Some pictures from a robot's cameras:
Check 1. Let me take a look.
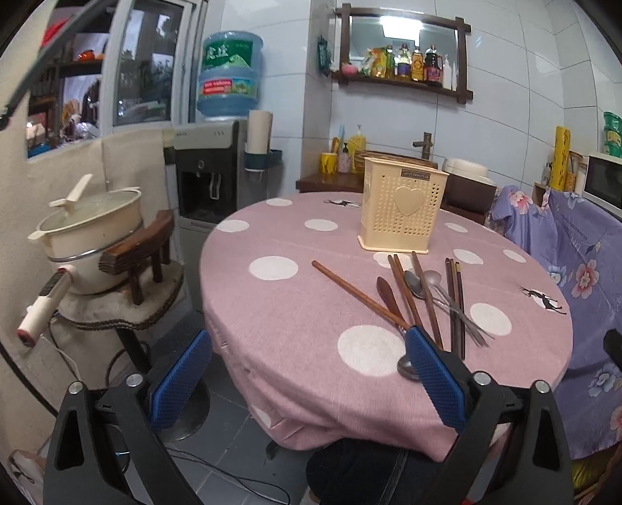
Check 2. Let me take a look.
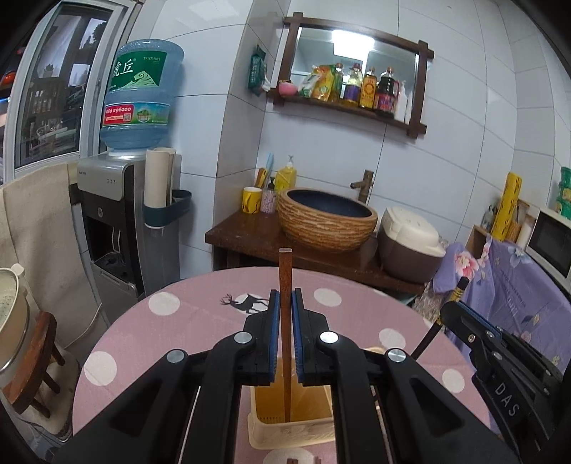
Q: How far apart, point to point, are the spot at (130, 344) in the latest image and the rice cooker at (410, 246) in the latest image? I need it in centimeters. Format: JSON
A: {"value_cm": 72.7}
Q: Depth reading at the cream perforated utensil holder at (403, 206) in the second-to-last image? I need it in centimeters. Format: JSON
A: {"value_cm": 38.5}
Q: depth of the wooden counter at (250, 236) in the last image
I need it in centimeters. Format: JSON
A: {"value_cm": 76.1}
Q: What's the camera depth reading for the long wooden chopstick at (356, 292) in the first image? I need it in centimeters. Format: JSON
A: {"value_cm": 29.3}
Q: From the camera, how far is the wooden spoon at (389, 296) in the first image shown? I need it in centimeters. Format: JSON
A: {"value_cm": 29.0}
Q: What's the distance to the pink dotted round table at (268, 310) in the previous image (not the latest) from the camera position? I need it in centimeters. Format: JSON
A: {"value_cm": 26.8}
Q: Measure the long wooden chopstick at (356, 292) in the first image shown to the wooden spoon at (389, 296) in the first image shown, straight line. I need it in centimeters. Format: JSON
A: {"value_cm": 4.1}
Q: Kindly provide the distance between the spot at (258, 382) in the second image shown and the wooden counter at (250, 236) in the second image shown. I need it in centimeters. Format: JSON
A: {"value_cm": 71.1}
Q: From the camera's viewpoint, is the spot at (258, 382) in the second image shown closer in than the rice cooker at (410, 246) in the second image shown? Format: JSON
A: {"value": true}
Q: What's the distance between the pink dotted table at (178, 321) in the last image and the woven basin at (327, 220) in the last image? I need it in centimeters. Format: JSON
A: {"value_cm": 49.2}
